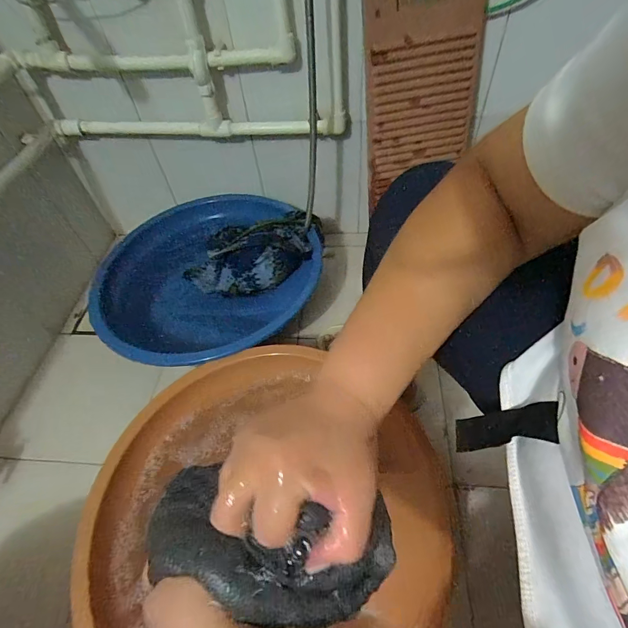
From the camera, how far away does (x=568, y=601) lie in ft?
0.73

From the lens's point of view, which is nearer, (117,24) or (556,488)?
(556,488)

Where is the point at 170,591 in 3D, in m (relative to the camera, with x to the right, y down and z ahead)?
(-0.090, 0.175, 0.237)

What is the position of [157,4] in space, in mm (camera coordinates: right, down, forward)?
(-290, -574, 696)

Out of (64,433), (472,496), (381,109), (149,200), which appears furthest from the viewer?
(149,200)

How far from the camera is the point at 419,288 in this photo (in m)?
0.26

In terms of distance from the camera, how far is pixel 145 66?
2.485ft

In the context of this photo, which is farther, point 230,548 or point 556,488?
point 556,488

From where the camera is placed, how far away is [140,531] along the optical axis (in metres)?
0.56

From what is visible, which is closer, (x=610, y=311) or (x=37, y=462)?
(x=610, y=311)

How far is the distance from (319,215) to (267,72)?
379 millimetres

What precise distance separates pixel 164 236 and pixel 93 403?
428 millimetres

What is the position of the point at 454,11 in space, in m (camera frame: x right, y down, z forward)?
(0.251, -0.541, 0.671)

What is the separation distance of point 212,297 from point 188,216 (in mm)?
266

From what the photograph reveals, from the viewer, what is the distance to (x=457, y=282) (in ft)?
0.86

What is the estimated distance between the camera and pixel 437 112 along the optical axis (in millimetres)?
726

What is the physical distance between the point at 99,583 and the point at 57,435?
15.52 inches

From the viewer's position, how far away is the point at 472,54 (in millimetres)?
670

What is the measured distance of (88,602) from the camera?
480mm

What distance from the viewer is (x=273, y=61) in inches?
29.31

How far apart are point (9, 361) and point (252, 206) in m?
0.68

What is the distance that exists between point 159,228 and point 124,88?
30.3 cm

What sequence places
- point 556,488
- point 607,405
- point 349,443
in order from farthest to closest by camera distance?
point 556,488 → point 349,443 → point 607,405
